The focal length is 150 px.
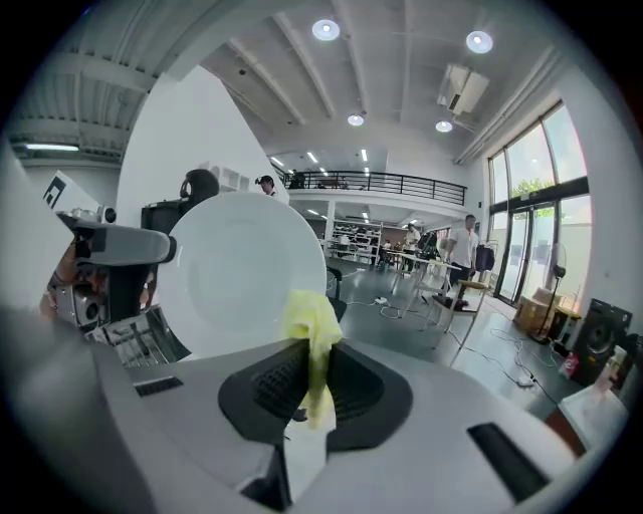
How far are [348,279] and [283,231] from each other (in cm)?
316.5

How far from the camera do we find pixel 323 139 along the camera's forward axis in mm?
4868

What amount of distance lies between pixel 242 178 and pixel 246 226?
3.265 metres

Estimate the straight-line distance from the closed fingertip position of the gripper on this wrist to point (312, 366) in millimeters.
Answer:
23

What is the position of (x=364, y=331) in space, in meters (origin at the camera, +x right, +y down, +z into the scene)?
(0.426, 0.690, 1.414)

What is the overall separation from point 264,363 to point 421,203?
6.213 m

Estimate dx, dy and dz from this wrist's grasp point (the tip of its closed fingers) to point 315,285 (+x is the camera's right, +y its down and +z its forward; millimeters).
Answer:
(2, -33, 22)

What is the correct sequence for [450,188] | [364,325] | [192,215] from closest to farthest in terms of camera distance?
[192,215] → [364,325] → [450,188]

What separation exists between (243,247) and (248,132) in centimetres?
386.3

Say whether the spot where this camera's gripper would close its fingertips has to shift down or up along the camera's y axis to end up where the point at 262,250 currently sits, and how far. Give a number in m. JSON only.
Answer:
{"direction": "up", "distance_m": 0.064}

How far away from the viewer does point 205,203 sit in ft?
0.351

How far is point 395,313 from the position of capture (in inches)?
71.46

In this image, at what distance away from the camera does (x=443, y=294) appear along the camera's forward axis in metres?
1.497

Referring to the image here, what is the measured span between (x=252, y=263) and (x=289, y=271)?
0.033 metres

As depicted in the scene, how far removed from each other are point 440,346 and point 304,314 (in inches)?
69.23

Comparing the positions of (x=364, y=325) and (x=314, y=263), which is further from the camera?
(x=364, y=325)

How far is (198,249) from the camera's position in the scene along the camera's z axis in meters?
0.111

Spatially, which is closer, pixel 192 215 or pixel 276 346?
pixel 276 346

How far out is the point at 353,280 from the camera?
320.2 cm

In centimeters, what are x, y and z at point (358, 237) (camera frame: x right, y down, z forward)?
(134.4, -93.6, 543.7)

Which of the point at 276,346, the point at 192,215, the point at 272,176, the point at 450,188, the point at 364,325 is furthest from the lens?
the point at 450,188

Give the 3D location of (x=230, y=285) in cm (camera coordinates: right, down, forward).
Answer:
(-8.0, 2.0, 12.1)

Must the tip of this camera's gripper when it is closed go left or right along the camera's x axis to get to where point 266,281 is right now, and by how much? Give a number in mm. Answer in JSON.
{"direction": "left", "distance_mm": 41}

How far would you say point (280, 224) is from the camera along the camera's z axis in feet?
0.410

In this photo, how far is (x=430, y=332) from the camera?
1.391m

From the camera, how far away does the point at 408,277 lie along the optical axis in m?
4.045

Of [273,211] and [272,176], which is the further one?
[272,176]
